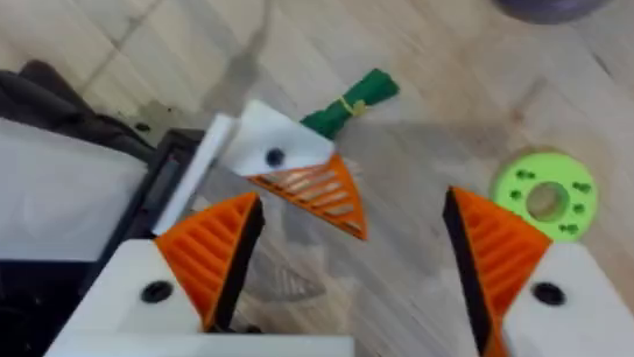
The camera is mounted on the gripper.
I'd like to know which is nearer the camera: point (55, 159) or the table at (429, 117).
Options: the table at (429, 117) | point (55, 159)
point (55, 159)
What's the range from the camera to the vegetable at (352, 102)?
Options: 673 millimeters | 378 millimeters | 212 millimeters
378 millimeters
How far is point (225, 76) to the table at (429, 117)?
Options: 336 millimeters | 194 millimeters
194 millimeters
How much distance separates the camera from point (42, 197)?
Options: 821 millimeters | 185 millimeters | 390 millimeters
185 millimeters
